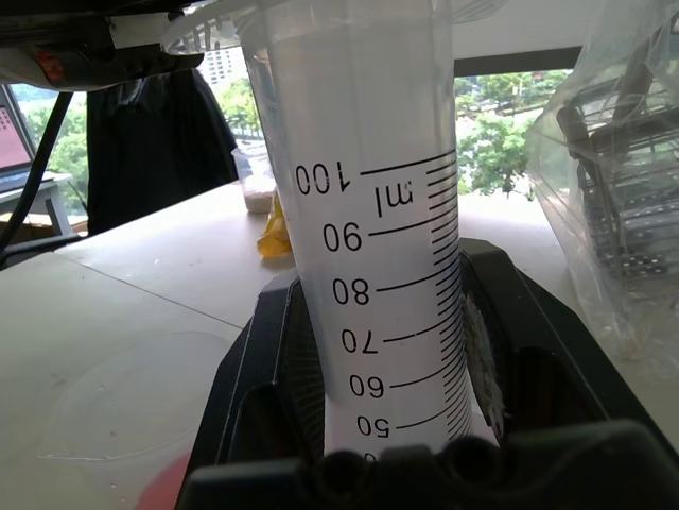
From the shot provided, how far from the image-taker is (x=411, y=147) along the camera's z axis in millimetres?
69

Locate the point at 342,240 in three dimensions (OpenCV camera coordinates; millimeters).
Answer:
(1, -2, 73)

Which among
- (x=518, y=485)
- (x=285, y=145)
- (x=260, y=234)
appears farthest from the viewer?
(x=260, y=234)

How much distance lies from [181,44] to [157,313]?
34.7cm

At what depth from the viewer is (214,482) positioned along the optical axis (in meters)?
0.057

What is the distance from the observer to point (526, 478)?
52 millimetres

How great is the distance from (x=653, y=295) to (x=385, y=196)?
0.306 m

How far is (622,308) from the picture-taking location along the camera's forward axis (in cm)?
29.8

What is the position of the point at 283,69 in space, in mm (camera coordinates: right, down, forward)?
(-8, -30, 69)

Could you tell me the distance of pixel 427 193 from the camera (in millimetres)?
72

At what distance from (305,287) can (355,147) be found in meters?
0.030

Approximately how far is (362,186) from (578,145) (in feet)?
0.916

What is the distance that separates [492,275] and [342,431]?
4.6cm

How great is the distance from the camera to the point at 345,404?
0.087 meters

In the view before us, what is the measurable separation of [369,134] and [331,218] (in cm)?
1.5

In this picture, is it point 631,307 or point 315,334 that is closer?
point 315,334

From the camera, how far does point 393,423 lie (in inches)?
3.40

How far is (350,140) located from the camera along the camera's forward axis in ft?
0.223

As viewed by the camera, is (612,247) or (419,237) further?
(612,247)

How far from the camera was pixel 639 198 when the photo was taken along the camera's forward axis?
27.4cm

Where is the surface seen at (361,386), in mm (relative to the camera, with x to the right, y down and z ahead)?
(5, 26, 84)

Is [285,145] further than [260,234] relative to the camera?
No

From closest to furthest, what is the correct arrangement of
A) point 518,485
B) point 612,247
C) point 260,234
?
point 518,485 < point 612,247 < point 260,234
